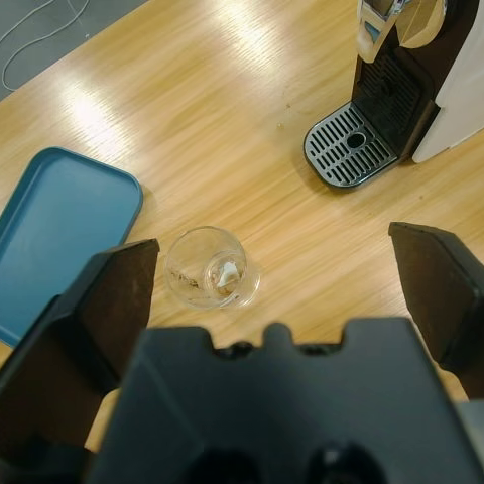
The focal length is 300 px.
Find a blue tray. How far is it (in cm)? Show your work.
Location: (52, 237)
Edge pixels: (0, 340), (99, 162)
Size in pixels = sqrt((99 - 0)^2 + (340 - 162)^2) = 204 px
Actual size: about 24.5 cm
Distance from the camera = focal length * actual size / size in pixels = 300 * 24.5 / 204 = 36.0 cm
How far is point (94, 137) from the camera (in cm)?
38.9
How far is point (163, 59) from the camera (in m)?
0.396
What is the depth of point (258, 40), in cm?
38.3
